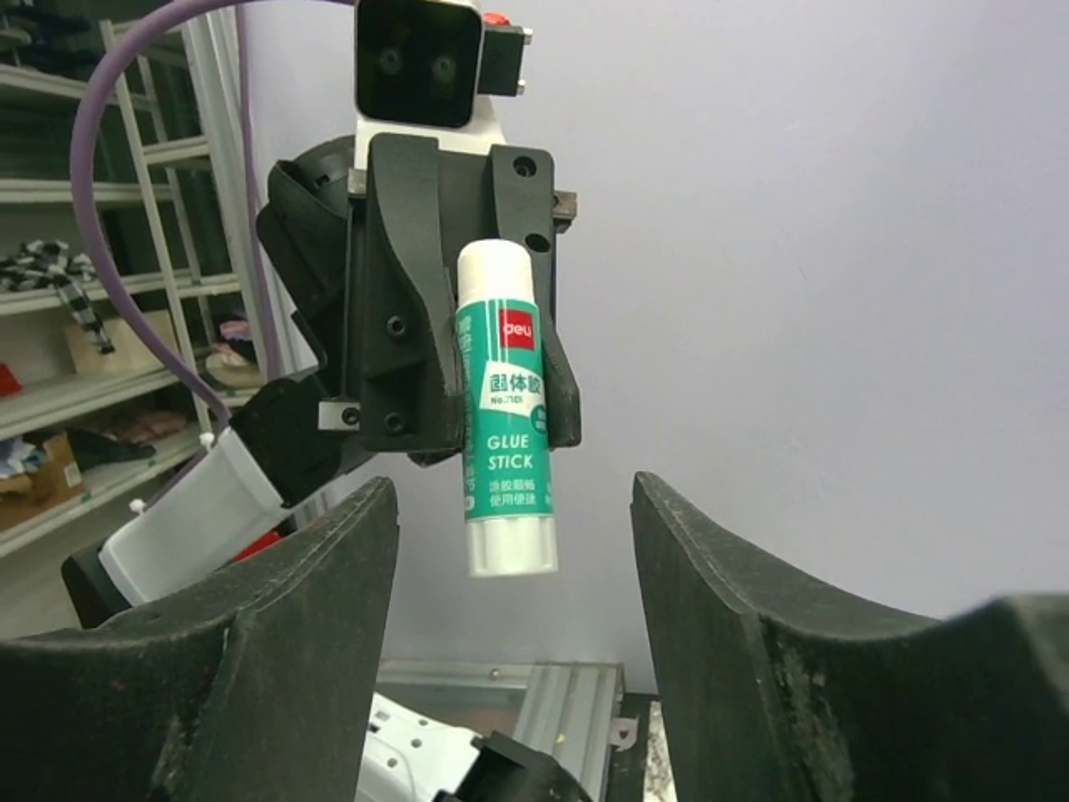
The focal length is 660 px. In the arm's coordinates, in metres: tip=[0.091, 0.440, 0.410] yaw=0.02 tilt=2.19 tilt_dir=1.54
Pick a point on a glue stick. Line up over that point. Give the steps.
Glue stick: pixel (510, 525)
Where the gripper would land: (513, 491)
Error right in the image ≈ 0.001 m
Error up in the image ≈ -0.018 m
Image right, in the arm's axes = (cos(yaw), sin(yaw)) = (cos(0.02), sin(0.02)) = (1.000, 0.020)
Image up, in the arm's axes = (-sin(yaw), cos(yaw)) = (-0.020, 1.000)
Move = error right · image right + error up · image up = 0.001 · (1.000, 0.020) + (-0.018) · (-0.020, 1.000) = (0.001, -0.018) m
Target = tip + move = (0.091, 0.440) + (0.001, -0.018) = (0.092, 0.422) m
Length of the move = √(0.001² + (-0.018)²) = 0.018 m
Already lined up (within 0.02 m)? 0.018 < 0.02, so yes
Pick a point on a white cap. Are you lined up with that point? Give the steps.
White cap: pixel (491, 266)
Where the gripper would land: (513, 491)
Error right in the image ≈ 0.000 m
Error up in the image ≈ 0.011 m
Image right, in the arm's axes = (cos(yaw), sin(yaw)) = (cos(0.02), sin(0.02)) = (1.000, 0.020)
Image up, in the arm's axes = (-sin(yaw), cos(yaw)) = (-0.020, 1.000)
Move = error right · image right + error up · image up = 0.000 · (1.000, 0.020) + 0.011 · (-0.020, 1.000) = (0.000, 0.011) m
Target = tip + move = (0.091, 0.440) + (0.000, 0.011) = (0.091, 0.451) m
Length of the move = √(0.000² + 0.011²) = 0.011 m
Lined up (within 0.02 m)? 0.011 < 0.02, so yes
